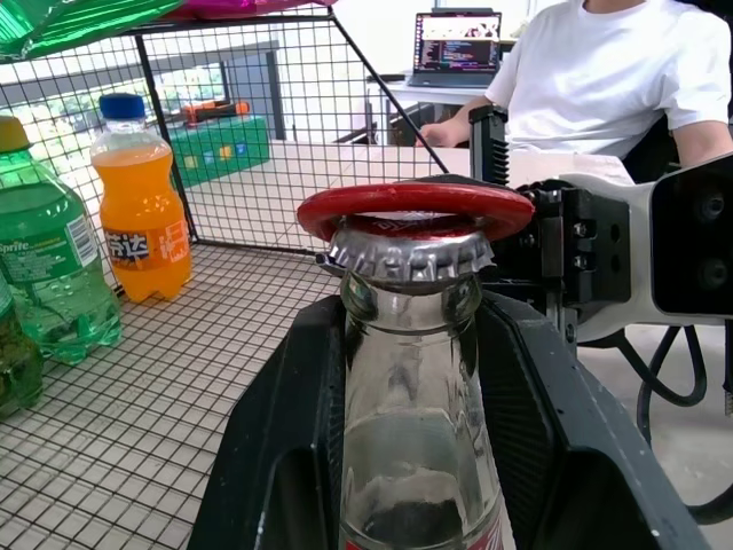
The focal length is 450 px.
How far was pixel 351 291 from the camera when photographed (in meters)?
0.081

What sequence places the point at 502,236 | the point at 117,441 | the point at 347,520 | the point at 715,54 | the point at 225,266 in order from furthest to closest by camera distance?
the point at 715,54, the point at 225,266, the point at 117,441, the point at 347,520, the point at 502,236

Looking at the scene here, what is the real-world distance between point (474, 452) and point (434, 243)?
51 mm

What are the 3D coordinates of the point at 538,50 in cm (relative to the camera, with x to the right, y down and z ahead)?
(34.2, -44.9, 90.0)

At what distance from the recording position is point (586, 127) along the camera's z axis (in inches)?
34.66

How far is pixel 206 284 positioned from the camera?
39.8 centimetres

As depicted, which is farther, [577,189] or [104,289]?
[104,289]

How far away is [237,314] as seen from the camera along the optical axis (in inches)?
14.02

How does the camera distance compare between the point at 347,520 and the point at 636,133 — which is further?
the point at 636,133

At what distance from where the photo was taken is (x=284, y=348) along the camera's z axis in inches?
2.98

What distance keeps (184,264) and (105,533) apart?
218mm

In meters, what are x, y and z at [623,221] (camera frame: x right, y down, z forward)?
(0.081, -0.017, 0.143)

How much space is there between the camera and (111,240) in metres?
0.343

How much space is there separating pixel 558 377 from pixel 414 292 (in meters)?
0.025

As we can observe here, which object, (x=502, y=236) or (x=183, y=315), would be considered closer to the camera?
(x=502, y=236)

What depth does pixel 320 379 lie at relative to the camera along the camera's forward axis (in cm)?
6.7

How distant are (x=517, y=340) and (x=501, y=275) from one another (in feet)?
0.234

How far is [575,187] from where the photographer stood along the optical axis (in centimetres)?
13.4

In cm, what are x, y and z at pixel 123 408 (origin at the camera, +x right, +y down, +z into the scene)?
(-15.0, 8.2, 27.2)

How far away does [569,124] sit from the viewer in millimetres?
892

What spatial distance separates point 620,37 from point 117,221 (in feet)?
2.970

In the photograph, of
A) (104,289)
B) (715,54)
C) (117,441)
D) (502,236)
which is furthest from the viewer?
(715,54)

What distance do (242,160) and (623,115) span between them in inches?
27.89
